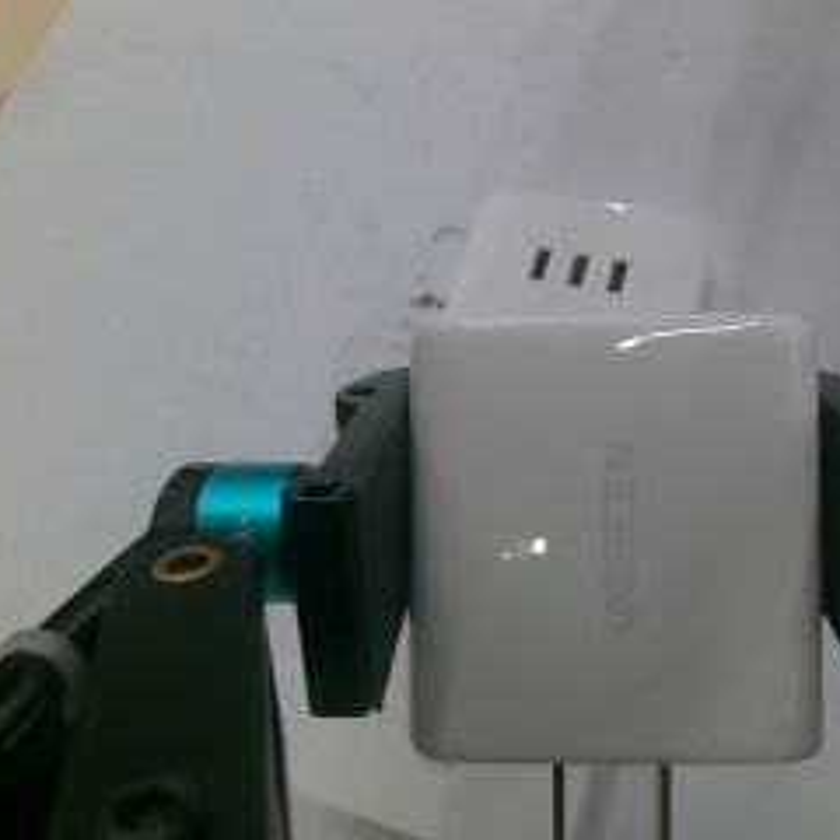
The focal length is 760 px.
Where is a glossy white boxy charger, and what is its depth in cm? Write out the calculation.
Location: (614, 435)
Edge pixels: (617, 320), (617, 761)
Size in the image = 761 - 320 = 441 px
Real size ≈ 5.2 cm
Depth = focal length · real size / size in the image = 760 · 5.2 / 441 = 9.0 cm
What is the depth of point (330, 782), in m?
0.22
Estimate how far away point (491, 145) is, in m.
0.33
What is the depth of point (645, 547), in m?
0.09
